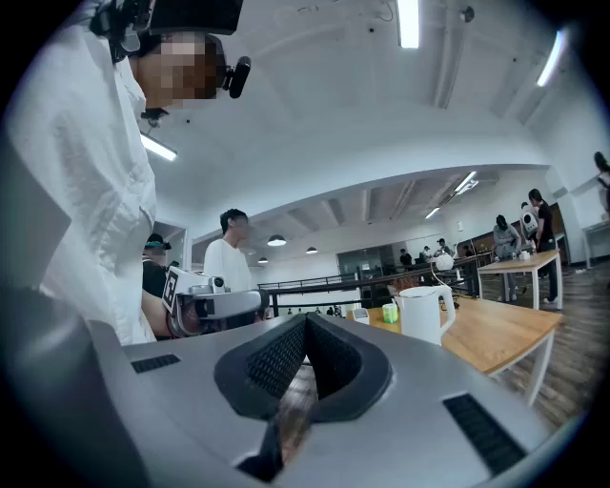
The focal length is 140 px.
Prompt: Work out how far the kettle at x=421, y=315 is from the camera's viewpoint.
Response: 0.38 metres

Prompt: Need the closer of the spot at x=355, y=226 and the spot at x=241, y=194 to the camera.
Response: the spot at x=241, y=194

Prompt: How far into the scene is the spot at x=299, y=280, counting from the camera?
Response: 6.24 metres

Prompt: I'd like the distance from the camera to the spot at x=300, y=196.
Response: 1.97 metres

